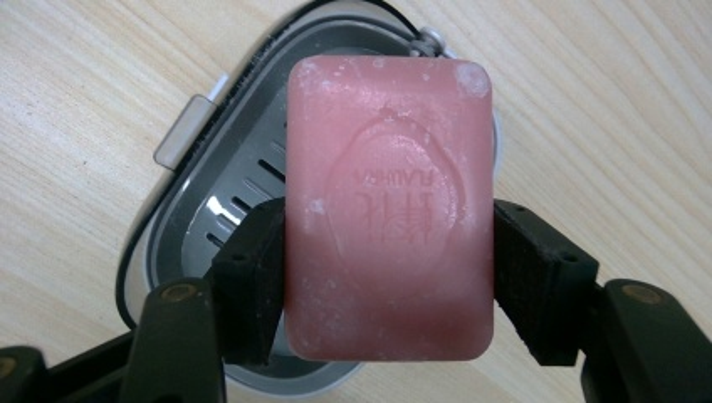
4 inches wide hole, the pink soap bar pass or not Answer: yes
